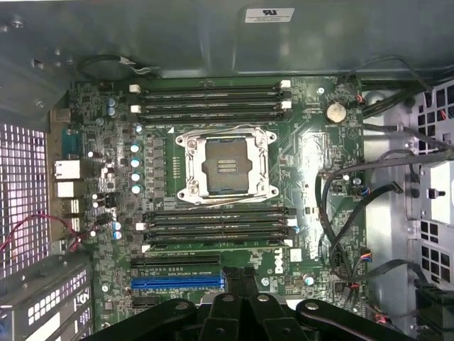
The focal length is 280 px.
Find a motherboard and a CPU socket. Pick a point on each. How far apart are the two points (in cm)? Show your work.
Motherboard: pixel (199, 170), depth ≈ 28.0 cm
CPU socket: pixel (225, 159), depth ≈ 28.6 cm
Gap in the image plane ≈ 2.8 cm
Depth gap = 28.6 - 28.0 = 0.6 cm
Total distance = sqrt(gap in the image plane^2 + depth gap^2) = sqrt(2.8^2 + 0.6^2) = 2.9 cm
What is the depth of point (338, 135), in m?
0.290
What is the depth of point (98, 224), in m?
0.267
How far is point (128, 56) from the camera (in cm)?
23.7
